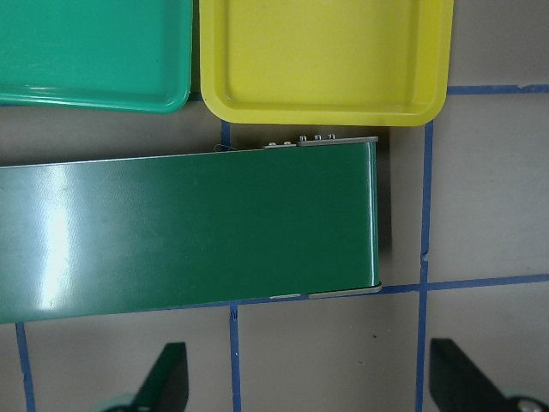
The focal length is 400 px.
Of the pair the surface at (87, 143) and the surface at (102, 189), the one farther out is the surface at (87, 143).
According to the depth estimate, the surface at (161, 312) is 468 mm from the camera.
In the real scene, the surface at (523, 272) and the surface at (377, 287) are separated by 234 mm, point to point.
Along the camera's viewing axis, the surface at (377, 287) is 416 mm out.
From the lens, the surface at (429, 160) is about 473 mm away.
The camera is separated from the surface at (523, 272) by 512 mm.
